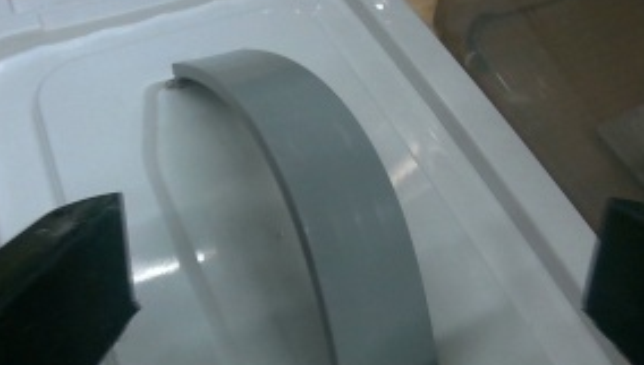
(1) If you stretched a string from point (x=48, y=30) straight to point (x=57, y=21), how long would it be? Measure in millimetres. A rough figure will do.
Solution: 5 millimeters
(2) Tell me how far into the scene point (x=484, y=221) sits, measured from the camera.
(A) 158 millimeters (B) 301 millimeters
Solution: (A) 158 millimeters
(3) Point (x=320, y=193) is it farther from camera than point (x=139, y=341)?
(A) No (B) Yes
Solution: (A) No
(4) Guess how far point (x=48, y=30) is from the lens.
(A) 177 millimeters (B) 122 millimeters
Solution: (A) 177 millimeters
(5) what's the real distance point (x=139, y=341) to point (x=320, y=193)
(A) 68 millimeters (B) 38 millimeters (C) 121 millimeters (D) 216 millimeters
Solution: (A) 68 millimeters
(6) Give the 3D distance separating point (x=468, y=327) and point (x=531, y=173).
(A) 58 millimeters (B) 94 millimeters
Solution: (A) 58 millimeters
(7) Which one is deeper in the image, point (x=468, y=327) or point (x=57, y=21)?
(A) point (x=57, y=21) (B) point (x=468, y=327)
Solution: (A) point (x=57, y=21)
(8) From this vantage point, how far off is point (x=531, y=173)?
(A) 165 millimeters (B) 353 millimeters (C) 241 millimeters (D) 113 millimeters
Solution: (A) 165 millimeters
